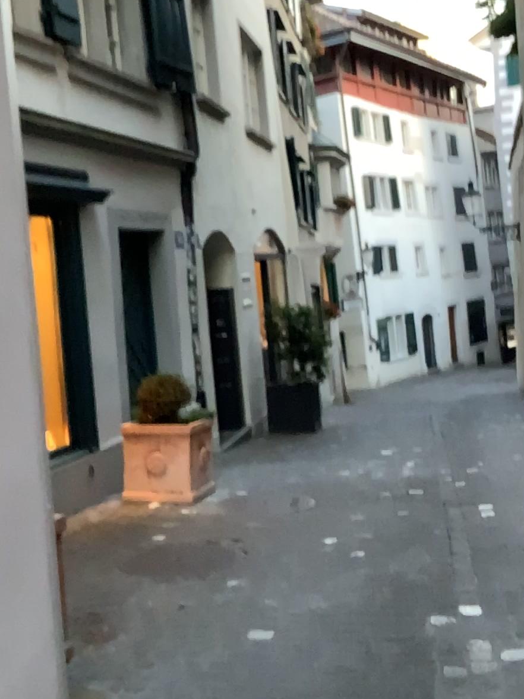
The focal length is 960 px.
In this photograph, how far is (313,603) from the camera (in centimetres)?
427

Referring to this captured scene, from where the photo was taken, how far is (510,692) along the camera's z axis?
3.28 m

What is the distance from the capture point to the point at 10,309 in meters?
2.83

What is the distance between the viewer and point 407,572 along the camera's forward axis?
4684 millimetres

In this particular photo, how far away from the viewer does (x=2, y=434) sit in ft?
9.17

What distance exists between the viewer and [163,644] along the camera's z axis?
3861 mm

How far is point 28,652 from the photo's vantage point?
2.93 m
